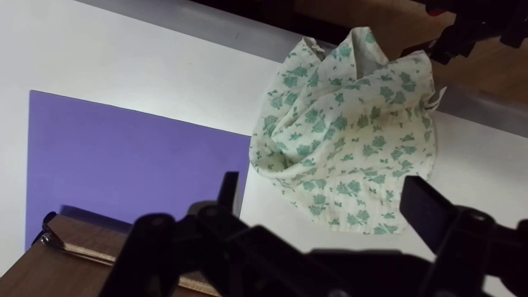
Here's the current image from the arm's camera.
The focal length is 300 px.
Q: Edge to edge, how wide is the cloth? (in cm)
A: 19.7 cm
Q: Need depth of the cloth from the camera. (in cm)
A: 27.4 cm
